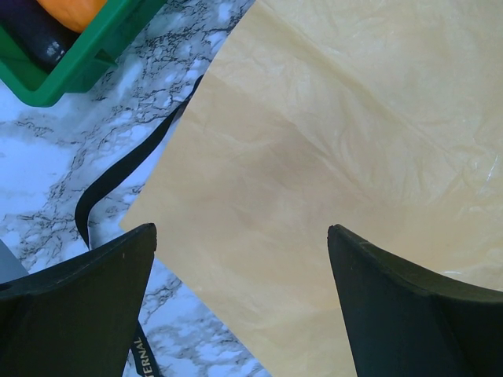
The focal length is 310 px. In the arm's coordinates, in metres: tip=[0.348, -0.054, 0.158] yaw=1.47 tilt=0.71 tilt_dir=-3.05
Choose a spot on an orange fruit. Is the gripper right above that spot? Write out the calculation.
Orange fruit: at (75, 15)
Where the gripper would land: (272, 186)
Error right in the picture ~ -0.141 m
Error up in the picture ~ 0.135 m
Picture right, in the arm's axes = (cos(yaw), sin(yaw)) = (cos(1.47), sin(1.47)) = (0.101, 0.995)
Picture up, in the arm's axes = (-sin(yaw), cos(yaw)) = (-0.995, 0.101)
Move = error right * picture right + error up * picture up = -0.141 * (0.101, 0.995) + 0.135 * (-0.995, 0.101) = (-0.149, -0.127) m
Target = tip + move = (0.348, -0.054) + (-0.149, -0.127) = (0.199, -0.181) m
Distance to move = sqrt((-0.149)**2 + (-0.127)**2) = 0.196 m
Lined up (within 0.02 m)? 0.196 >= 0.02, so no
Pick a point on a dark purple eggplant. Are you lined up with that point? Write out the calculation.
Dark purple eggplant: at (44, 39)
Where the gripper would land: (272, 186)
Error right in the picture ~ -0.180 m
Error up in the picture ~ 0.123 m
Picture right, in the arm's axes = (cos(yaw), sin(yaw)) = (cos(1.47), sin(1.47)) = (0.101, 0.995)
Picture up, in the arm's axes = (-sin(yaw), cos(yaw)) = (-0.995, 0.101)
Move = error right * picture right + error up * picture up = -0.180 * (0.101, 0.995) + 0.123 * (-0.995, 0.101) = (-0.141, -0.167) m
Target = tip + move = (0.348, -0.054) + (-0.141, -0.167) = (0.207, -0.221) m
Distance to move = sqrt((-0.141)**2 + (-0.167)**2) = 0.219 m
Lined up (within 0.02 m)? 0.219 >= 0.02, so no
